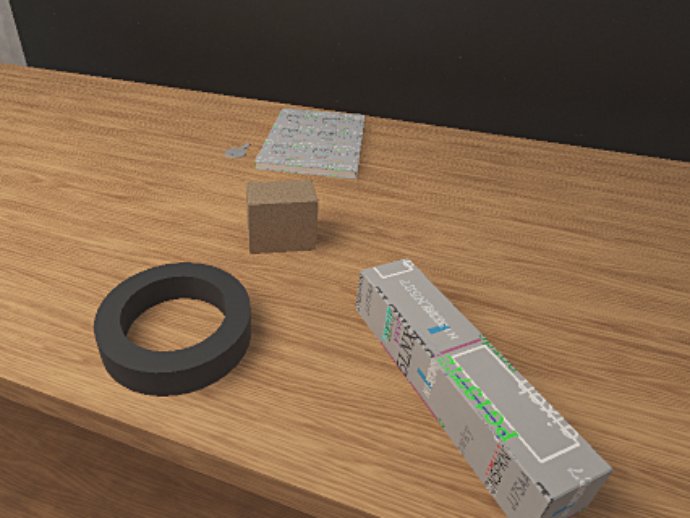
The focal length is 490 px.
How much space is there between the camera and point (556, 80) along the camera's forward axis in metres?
0.82

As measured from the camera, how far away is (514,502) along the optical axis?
0.28 m

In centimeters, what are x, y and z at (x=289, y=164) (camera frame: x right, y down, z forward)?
(-6.7, -11.2, 56.7)

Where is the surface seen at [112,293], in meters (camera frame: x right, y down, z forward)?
(-0.175, 0.027, 0.353)

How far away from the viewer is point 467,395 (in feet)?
0.97

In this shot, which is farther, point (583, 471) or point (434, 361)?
point (434, 361)

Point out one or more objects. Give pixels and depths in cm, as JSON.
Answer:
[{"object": "box", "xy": [282, 216], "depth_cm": 42.4}, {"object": "book", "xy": [313, 144], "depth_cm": 61.3}]

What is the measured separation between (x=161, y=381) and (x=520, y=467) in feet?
0.69

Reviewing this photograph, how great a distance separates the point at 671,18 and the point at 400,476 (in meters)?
0.79

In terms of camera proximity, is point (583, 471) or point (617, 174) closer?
point (583, 471)

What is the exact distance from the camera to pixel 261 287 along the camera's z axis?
41.0 cm

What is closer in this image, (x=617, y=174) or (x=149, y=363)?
(x=149, y=363)

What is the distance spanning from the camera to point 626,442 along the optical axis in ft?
1.09

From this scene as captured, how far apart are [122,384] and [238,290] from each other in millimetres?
104

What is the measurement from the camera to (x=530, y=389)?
0.30 meters

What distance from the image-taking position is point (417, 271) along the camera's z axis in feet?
1.25

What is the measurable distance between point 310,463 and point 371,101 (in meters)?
0.75

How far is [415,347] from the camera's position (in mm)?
329
